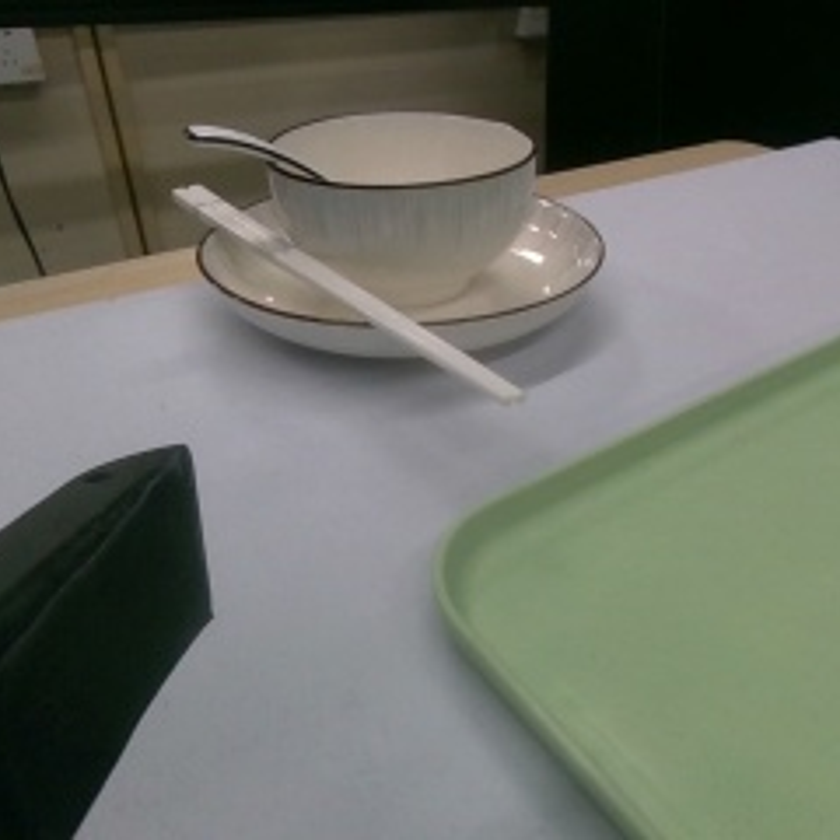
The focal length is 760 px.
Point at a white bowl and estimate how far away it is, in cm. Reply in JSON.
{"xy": [418, 208], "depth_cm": 28.5}
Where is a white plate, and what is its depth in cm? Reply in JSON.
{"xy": [537, 274], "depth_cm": 36.5}
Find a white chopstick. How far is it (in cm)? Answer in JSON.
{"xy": [264, 239], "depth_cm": 32.8}
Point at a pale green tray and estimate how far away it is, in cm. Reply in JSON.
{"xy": [691, 586], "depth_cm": 21.3}
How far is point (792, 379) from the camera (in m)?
0.299
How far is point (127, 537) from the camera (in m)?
0.075
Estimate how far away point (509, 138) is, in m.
0.348
